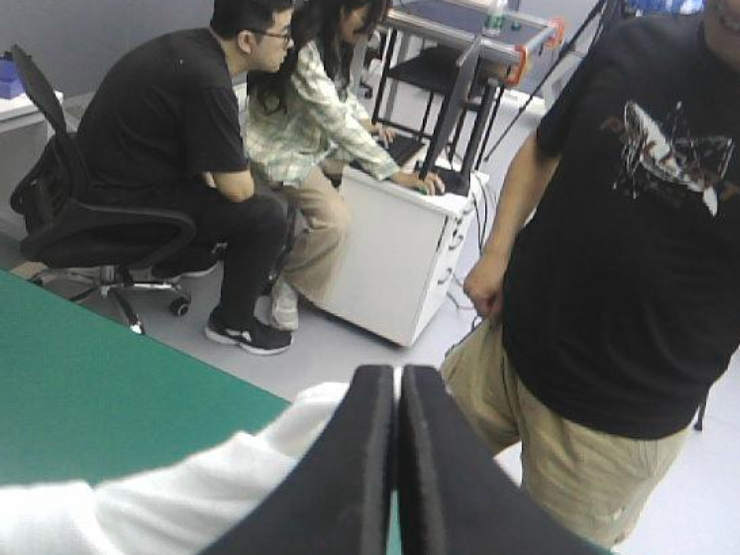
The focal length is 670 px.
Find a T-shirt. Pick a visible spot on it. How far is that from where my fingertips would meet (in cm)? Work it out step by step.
Where the fingertips would meet: pixel (396, 411), depth ≈ 12.2 cm
T-shirt: pixel (678, 219), depth ≈ 81.7 cm
Ahead = object depth - fingertip depth = 81.7 - 12.2 = 69.5 cm
Right of the fingertips ≈ 34.9 cm
Down from the fingertips ≈ -5.2 cm
Straight-line distance = sqrt(ahead^2 + right^2 + down^2) = sqrt(69.5^2 + 34.9^2 + (-5.2)^2) = 77.9 cm
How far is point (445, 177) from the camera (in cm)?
229.6
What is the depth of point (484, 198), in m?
2.536
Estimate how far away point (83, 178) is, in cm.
181.3
